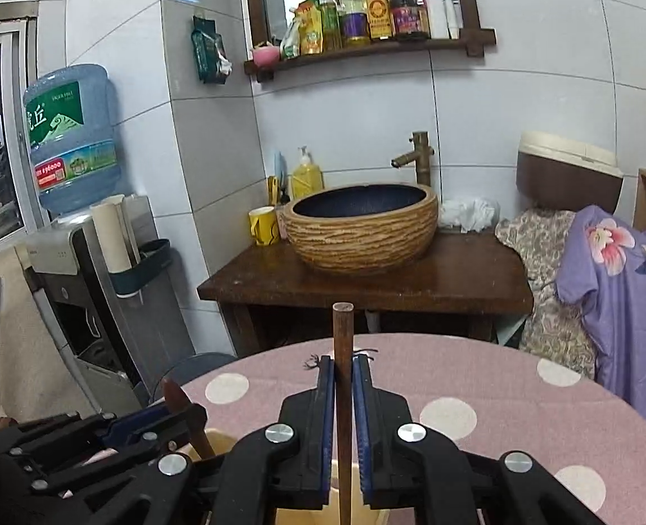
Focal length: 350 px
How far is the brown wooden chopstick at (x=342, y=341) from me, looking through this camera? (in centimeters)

12.3 centimeters

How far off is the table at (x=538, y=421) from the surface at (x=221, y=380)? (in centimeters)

46.1 centimeters

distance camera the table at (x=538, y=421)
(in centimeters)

32.9 centimeters

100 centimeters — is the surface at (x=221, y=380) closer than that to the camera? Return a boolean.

true

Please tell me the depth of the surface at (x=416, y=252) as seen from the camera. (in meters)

0.763 meters

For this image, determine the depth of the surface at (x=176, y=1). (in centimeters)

67.2 centimeters

